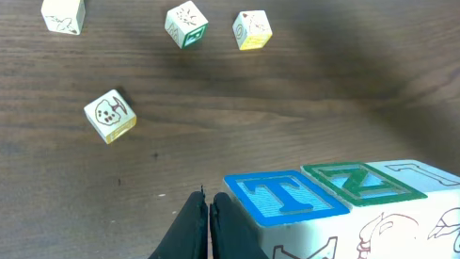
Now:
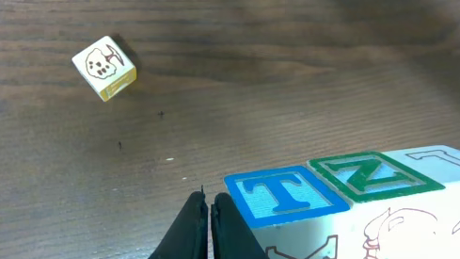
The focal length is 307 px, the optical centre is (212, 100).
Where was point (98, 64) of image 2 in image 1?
[105, 113]
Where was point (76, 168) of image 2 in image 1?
[80, 201]
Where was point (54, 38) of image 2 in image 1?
[67, 88]
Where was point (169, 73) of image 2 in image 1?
[164, 121]
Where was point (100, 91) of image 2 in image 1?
[105, 136]
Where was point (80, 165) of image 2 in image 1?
[84, 199]
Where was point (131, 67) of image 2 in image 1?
[132, 115]
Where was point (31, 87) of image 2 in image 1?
[45, 130]
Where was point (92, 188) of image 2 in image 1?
[93, 220]
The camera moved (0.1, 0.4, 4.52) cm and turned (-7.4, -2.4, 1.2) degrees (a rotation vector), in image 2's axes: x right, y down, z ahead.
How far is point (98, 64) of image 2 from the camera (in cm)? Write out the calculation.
Same point in image 1: (105, 113)
Lens distortion: small
Corrected for the turn = (105, 113) rotated by (7.4, 2.4, -1.2) degrees = (119, 75)
Shift in x = 119 - 98 = 21 px
Pixels from centre = 119 - 212 = -93 px
Depth = (focal length · move right - pixels from centre · move ahead) / shift = (307 · 0.1 - (-93) · 4.52) / 21 = (30.7 - (-420.36)) / 21 = 451.06 / 21 = 21.5 cm
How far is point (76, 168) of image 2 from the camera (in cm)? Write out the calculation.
Same point in image 1: (80, 201)
Lens distortion: small
Corrected for the turn = (80, 201) rotated by (7.4, 2.4, -1.2) degrees = (101, 160)
Shift in x = 101 - 76 = 25 px
Pixels from centre = 101 - 212 = -111 px
Depth = (focal length · move right - pixels from centre · move ahead) / shift = (307 · 0.1 - (-111) · 4.52) / 25 = (30.7 - (-501.72)) / 25 = 532.42 / 25 = 21.3 cm
